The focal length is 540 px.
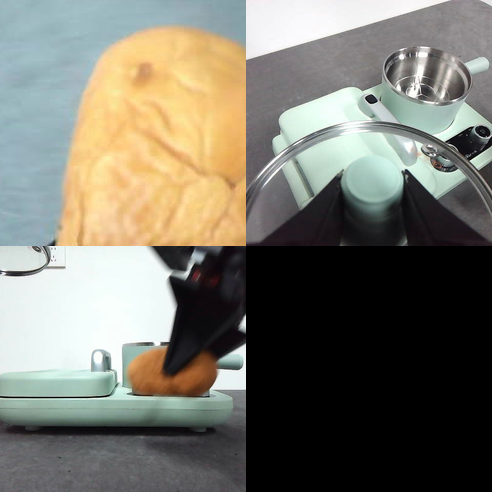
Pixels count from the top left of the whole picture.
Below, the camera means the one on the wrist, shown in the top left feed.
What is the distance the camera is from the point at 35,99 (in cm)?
23.8

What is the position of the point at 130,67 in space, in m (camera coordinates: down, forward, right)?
(-0.010, 0.101, 0.001)

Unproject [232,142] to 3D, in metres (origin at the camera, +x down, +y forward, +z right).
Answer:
(0.003, 0.092, 0.019)

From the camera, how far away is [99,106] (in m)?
0.099

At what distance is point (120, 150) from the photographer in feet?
0.302

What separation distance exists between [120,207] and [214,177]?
0.64 inches

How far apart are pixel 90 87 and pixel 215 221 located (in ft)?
0.122

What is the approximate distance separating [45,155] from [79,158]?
13.8 cm

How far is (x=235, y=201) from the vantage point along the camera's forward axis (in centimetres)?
9.0

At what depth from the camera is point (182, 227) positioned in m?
0.087

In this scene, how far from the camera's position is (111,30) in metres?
0.235

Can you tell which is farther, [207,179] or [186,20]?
[186,20]

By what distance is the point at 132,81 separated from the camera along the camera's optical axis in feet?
0.323

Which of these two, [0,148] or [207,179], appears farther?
[0,148]

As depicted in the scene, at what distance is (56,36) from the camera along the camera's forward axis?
241mm

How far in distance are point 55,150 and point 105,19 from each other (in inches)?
2.41
